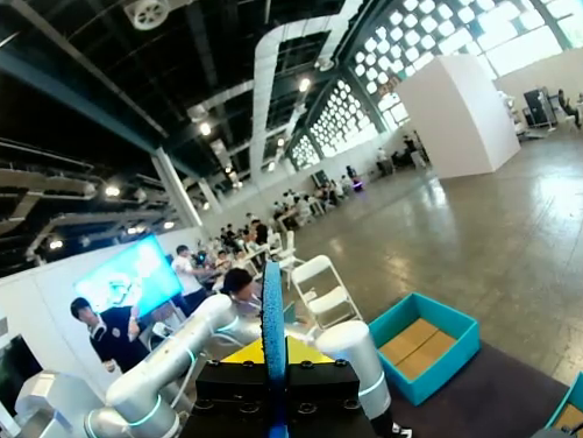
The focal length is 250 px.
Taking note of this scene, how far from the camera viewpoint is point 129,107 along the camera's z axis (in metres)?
4.553

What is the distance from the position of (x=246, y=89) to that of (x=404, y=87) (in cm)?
424.3

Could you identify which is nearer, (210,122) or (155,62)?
(155,62)

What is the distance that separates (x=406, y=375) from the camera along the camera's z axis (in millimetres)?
657

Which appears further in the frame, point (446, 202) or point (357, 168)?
point (357, 168)

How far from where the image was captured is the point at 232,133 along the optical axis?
25.323 ft

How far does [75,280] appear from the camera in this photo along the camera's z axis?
246.6 cm

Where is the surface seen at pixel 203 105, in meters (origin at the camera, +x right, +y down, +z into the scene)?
(-2.369, -3.198, 5.958)

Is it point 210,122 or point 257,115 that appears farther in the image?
point 257,115

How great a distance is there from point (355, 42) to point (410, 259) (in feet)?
22.406

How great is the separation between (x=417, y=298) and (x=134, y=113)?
6.621 metres

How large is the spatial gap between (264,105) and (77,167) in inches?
214.44

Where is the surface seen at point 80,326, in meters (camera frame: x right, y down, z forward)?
(-2.682, 1.280, 2.019)

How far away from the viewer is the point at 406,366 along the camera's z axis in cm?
69.6

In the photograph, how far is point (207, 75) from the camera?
511.8 cm

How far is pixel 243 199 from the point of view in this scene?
8.080 metres

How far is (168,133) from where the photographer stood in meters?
6.307

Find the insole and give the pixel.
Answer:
(274, 298)
